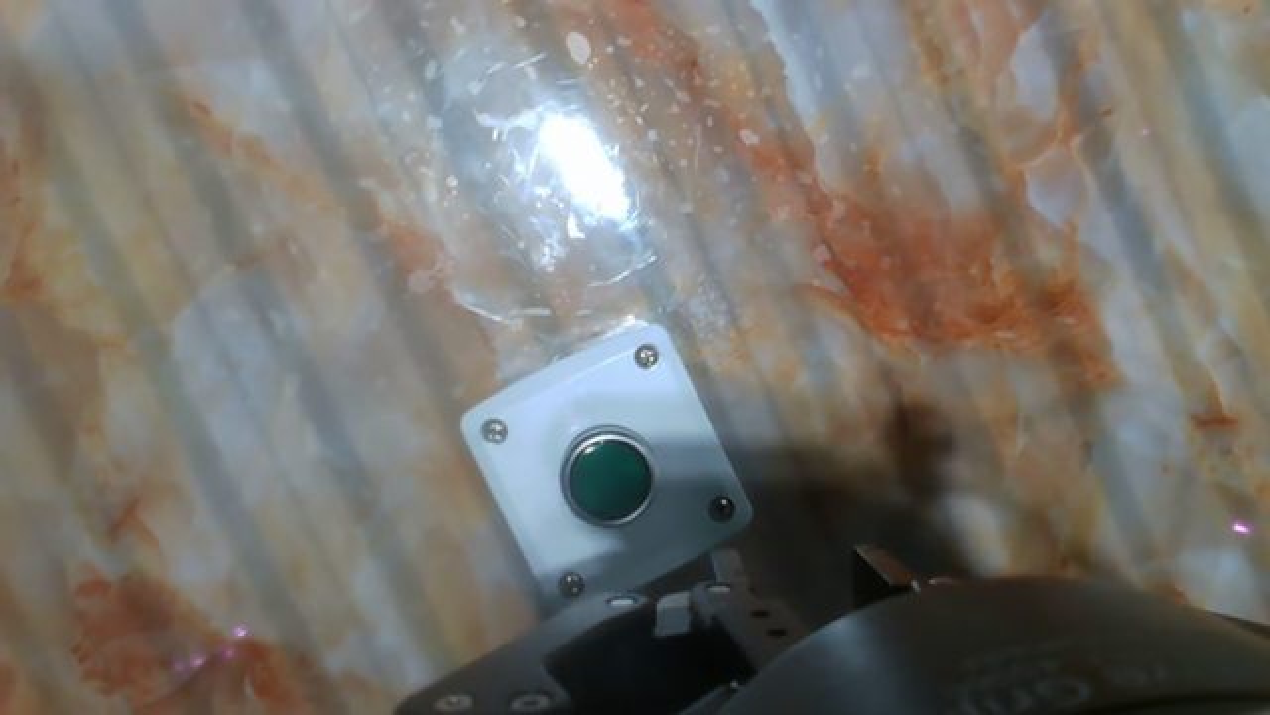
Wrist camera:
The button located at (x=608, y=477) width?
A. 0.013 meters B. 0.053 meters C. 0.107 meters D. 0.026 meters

D. 0.026 meters

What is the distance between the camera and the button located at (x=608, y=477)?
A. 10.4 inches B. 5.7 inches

A. 10.4 inches

